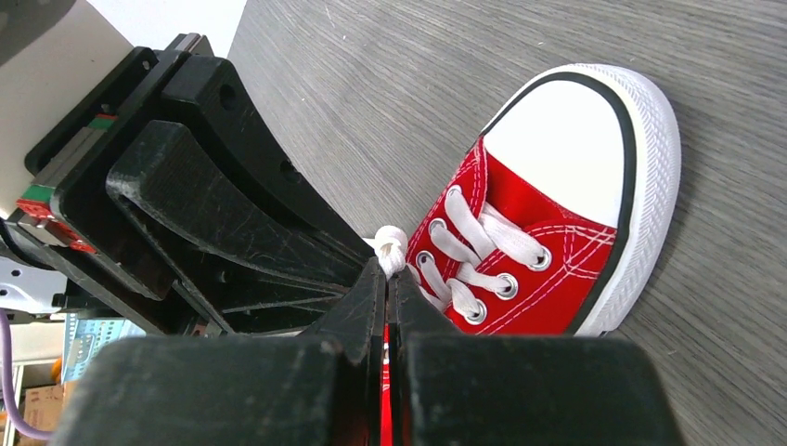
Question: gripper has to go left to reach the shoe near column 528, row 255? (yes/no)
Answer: No

